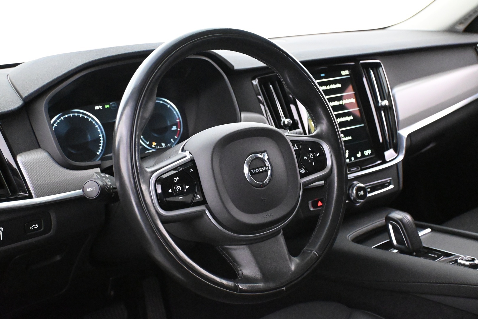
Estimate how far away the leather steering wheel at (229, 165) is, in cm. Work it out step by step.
Edge pixels: (229, 29), (229, 301)
True size ~ 37.4 cm
Size in pixels = 301 - 29 = 272 px
Focal length ~ 540 px
Distance = focal length * true size / size in pixels = 540 * 37.4 / 272 = 74.2 cm
